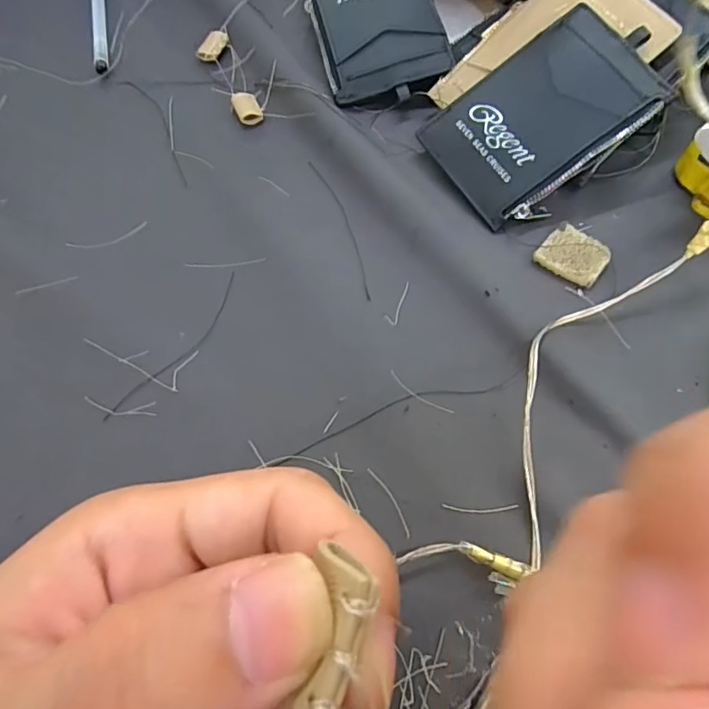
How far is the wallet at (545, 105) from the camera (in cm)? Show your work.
Opposite edges: (456, 187), (634, 49)
Physical size ≈ 11.9 cm
Apparent size = √((634 − 456)² + (187 − 49)²) = 225 px
Focal length ≈ 510 px
Depth = focal length × physical size / apparent size = 510 × 11.9 / 225 = 27.0 cm
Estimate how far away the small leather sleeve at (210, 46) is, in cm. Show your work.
Opposite edges: (224, 31), (202, 61)
Physical size ≈ 2.4 cm
Apparent size = √((224 − 202)² + (61 − 31)²) = 37 px
Depth = focal length × physical size / apparent size = 510 × 2.4 / 37 = 33.1 cm
